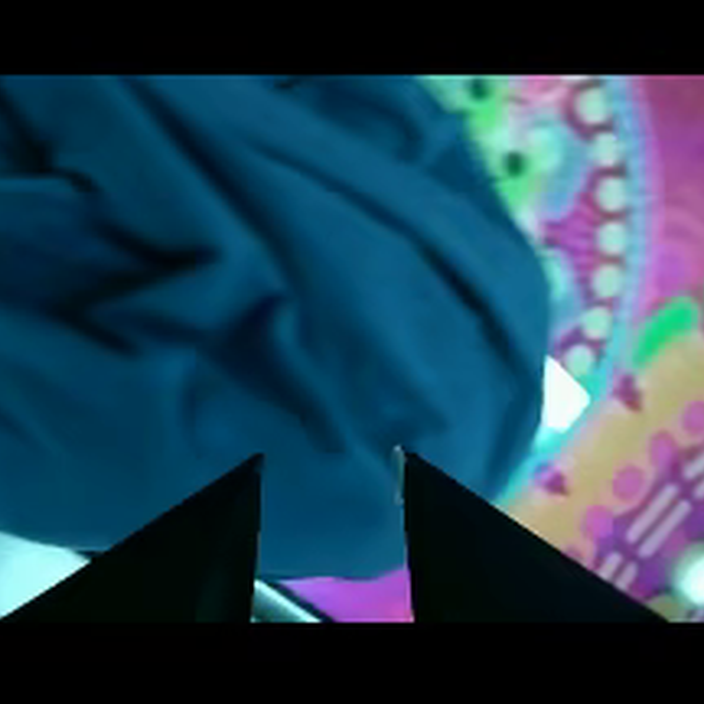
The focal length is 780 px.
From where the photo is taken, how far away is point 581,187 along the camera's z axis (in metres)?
0.34

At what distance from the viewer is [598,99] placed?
0.34m

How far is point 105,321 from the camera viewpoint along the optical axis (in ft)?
0.77

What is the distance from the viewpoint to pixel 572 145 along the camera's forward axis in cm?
33.7

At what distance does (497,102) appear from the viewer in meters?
0.32

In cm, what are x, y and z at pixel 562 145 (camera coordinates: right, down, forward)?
(8.9, -8.8, 33.5)

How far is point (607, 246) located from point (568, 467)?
10.3 centimetres

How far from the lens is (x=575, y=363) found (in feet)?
1.18

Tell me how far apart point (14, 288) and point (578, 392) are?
0.808 ft

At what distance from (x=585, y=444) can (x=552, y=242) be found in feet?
0.32

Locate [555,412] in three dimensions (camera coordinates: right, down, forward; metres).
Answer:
(0.093, 0.028, 0.360)

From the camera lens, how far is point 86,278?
23.8 cm

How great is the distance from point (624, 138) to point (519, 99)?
54 mm

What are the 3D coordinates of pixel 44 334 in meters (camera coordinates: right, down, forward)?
(-0.091, -0.005, 0.228)

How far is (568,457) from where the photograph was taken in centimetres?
36.8

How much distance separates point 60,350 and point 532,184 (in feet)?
0.68

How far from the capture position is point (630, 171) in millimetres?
349
